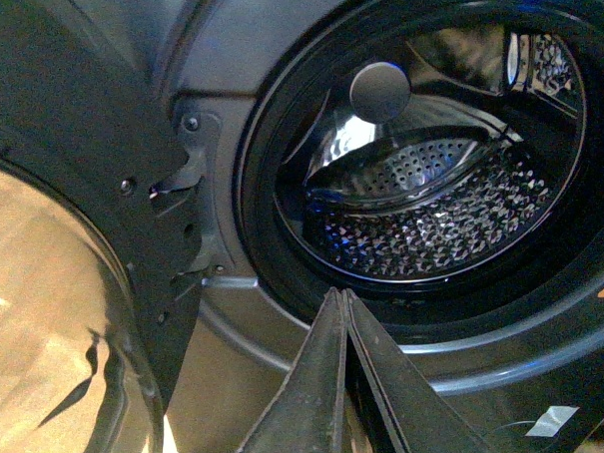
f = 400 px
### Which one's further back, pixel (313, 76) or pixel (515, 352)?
pixel (515, 352)

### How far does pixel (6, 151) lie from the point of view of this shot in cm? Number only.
16.4

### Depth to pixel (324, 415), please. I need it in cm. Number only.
6.1

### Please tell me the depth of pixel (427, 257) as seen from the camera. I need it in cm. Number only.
71.3

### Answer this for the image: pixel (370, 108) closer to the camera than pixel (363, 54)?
No

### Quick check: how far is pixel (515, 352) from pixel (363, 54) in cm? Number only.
36.9

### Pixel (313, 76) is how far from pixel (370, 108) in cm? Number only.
47.6

